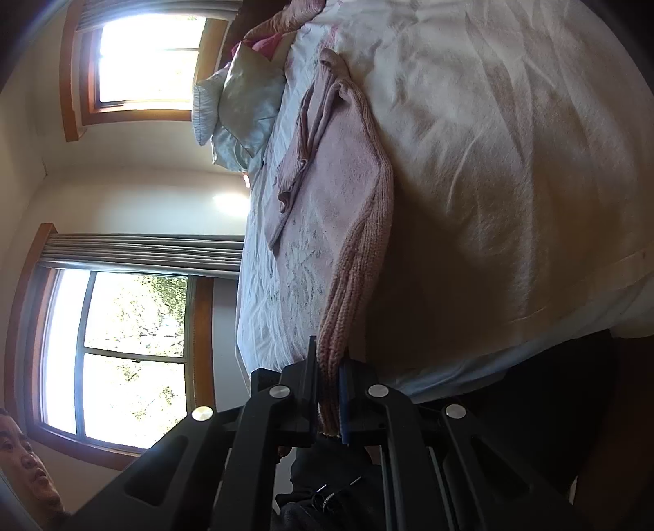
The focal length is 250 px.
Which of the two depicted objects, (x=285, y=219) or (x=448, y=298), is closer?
(x=448, y=298)

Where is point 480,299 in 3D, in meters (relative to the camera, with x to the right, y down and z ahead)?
(0.113, 0.015, 0.160)

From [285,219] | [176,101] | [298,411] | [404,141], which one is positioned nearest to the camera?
[298,411]

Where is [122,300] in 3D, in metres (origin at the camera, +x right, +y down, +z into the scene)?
(-1.584, 0.169, 1.466)

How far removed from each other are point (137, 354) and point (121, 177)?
182.8 centimetres

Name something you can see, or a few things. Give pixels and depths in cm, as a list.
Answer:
- bed [511,163]: 11.2 cm

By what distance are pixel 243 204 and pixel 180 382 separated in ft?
5.429

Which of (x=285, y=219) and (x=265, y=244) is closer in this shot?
(x=285, y=219)

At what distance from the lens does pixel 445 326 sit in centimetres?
19.2

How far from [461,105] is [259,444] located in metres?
0.222

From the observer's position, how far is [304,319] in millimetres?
404

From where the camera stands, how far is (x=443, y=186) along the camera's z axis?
0.165m

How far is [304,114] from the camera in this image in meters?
0.418

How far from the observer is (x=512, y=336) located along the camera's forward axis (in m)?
0.143

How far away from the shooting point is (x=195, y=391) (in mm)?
1370

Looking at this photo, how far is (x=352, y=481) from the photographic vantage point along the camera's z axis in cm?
29.3

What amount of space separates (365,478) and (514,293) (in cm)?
34.4

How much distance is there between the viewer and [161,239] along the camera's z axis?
5.165ft
